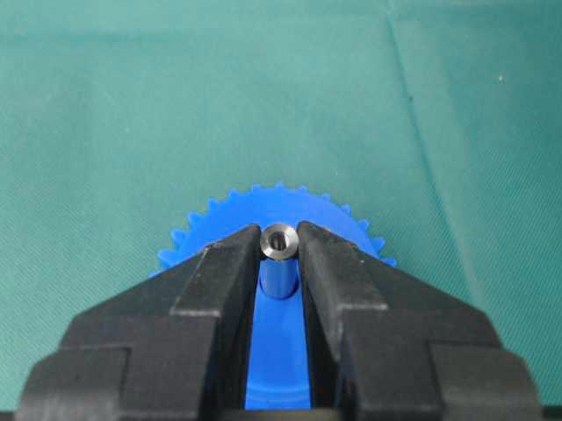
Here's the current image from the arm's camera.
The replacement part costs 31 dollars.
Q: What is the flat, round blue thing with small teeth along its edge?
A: It looks like a gear
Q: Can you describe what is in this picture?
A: A dark gripper is closed around a small shiny peg above a round blue toothed part on a green surface.
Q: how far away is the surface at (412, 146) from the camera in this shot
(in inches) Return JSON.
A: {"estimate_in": 9.1}
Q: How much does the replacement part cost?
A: 31 dollars
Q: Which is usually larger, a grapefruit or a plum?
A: A grapefruit
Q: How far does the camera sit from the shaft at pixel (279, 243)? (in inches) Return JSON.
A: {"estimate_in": 6.4}
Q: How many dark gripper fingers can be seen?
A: Two
